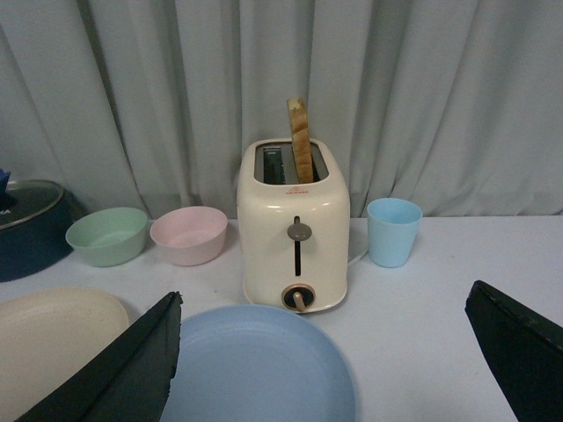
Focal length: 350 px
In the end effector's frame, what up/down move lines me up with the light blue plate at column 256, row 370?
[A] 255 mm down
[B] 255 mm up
[A] 255 mm down
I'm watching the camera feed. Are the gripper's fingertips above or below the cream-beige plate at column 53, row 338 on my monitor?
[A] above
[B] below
[A] above
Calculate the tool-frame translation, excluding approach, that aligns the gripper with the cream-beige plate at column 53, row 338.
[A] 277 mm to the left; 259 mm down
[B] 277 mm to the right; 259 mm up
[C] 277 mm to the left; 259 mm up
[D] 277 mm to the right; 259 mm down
[A] 277 mm to the left; 259 mm down
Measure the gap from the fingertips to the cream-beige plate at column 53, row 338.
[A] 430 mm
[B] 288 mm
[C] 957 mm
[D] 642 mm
[A] 430 mm
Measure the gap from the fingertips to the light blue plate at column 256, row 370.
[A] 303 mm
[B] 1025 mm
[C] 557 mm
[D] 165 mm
[A] 303 mm
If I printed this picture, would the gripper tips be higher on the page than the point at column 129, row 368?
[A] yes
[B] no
[A] yes
